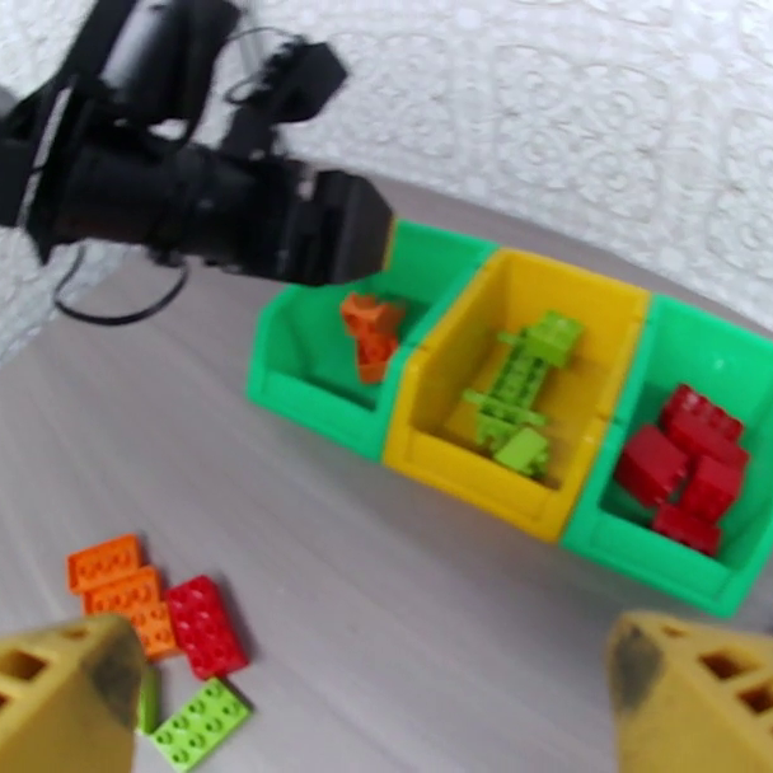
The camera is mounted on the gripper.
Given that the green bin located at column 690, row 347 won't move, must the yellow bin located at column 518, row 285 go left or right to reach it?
Right.
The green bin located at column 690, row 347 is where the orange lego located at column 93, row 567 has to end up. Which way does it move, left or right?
Right.
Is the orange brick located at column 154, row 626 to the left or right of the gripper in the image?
Left.
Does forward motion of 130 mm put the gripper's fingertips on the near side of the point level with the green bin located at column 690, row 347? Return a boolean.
True
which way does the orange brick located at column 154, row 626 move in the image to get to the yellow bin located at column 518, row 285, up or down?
Up.
